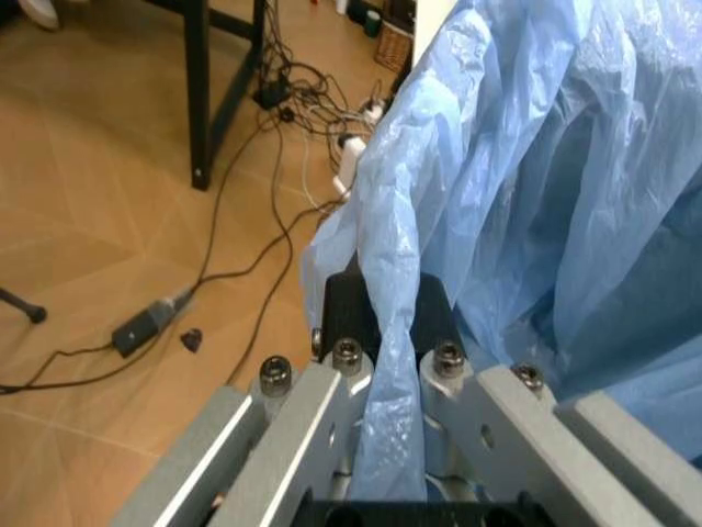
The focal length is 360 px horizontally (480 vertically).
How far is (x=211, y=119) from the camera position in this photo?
1414 millimetres

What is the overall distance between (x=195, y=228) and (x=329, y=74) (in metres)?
1.056

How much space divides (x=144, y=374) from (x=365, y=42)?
74.18 inches

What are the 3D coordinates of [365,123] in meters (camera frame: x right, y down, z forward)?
(0.069, -0.508, 1.688)

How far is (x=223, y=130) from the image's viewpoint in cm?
130.4

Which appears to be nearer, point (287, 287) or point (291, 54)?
point (287, 287)

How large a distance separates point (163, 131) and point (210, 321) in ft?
2.173

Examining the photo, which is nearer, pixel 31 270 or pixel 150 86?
pixel 31 270

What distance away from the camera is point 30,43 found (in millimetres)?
1353

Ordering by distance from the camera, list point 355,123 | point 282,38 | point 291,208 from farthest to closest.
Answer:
point 282,38
point 355,123
point 291,208

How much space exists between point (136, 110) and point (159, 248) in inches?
21.17

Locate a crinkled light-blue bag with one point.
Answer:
[514, 165]

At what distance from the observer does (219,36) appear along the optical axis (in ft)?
5.716

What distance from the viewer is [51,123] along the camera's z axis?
3.874 feet

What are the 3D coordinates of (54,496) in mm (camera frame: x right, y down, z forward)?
(-591, 343, 702)

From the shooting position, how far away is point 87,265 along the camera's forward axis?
0.962 meters

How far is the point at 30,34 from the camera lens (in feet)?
4.516

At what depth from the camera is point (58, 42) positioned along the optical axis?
1401 mm
